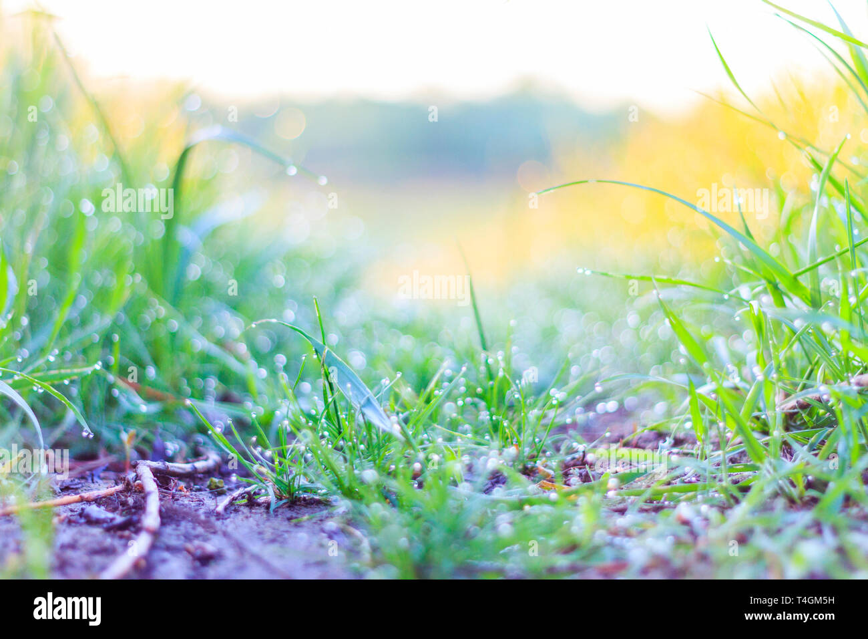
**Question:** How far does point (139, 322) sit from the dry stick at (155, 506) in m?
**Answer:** Somewhere around 0.13 m.

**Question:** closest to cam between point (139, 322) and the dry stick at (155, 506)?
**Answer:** The dry stick at (155, 506) is nearer the lens.

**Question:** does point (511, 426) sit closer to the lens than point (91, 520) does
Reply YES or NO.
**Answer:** NO.

